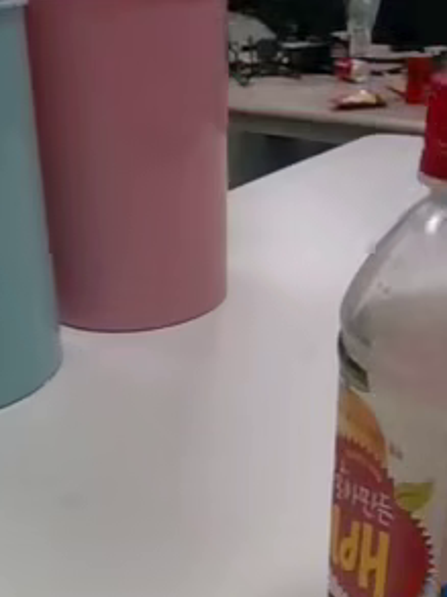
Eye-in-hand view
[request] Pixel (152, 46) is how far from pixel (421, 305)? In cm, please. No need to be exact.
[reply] Around 35 cm
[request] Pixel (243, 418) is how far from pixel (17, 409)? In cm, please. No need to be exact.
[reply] Around 14 cm
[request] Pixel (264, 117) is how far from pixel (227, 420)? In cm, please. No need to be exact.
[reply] Around 156 cm
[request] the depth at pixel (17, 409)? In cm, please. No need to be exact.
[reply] Around 47 cm
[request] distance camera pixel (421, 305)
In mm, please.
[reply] Around 199 mm
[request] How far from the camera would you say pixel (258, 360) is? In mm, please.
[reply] Around 523 mm
